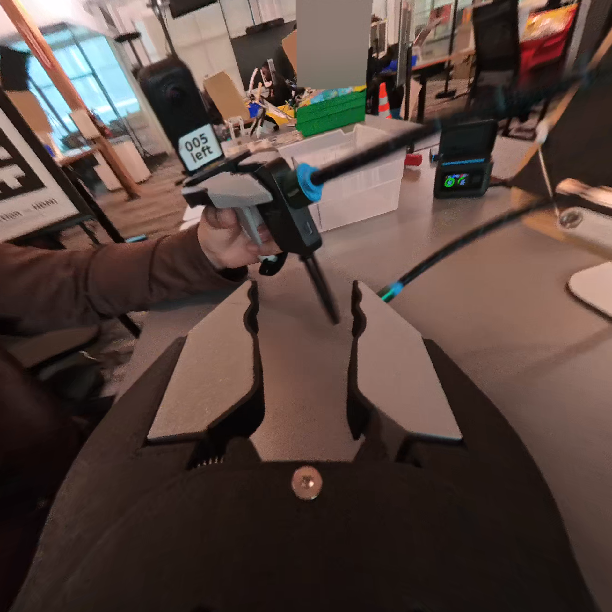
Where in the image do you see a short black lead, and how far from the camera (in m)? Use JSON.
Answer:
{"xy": [321, 291], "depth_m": 0.186}

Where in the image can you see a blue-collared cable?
(309, 184)

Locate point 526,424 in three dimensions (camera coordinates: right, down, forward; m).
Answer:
(0.148, 0.079, 0.172)

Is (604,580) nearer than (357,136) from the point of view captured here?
Yes

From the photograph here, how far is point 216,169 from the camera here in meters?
0.235

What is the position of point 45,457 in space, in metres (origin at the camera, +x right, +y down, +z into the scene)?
(-0.312, 0.181, 0.307)

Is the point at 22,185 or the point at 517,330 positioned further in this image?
the point at 22,185

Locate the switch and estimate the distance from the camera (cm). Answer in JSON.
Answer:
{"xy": [310, 228], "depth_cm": 16.5}

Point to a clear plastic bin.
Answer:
(360, 185)

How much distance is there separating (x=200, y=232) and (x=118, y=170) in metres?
5.359

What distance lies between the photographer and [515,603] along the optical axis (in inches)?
1.46

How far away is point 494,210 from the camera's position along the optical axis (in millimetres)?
370

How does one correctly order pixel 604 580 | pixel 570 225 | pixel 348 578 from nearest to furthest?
pixel 348 578
pixel 604 580
pixel 570 225

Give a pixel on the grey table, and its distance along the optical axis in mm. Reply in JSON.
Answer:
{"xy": [496, 331], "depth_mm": 228}

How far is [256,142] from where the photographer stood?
1261mm

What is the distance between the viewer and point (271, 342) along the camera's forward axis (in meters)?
0.274

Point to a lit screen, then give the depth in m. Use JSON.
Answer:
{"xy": [456, 180], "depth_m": 0.399}

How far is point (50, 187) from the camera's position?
59.0 cm

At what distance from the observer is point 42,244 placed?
2.170 ft

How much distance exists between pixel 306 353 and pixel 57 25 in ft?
23.696

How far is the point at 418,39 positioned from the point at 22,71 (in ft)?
14.751

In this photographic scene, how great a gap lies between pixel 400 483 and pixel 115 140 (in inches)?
268.07

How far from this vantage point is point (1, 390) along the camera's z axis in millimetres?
296
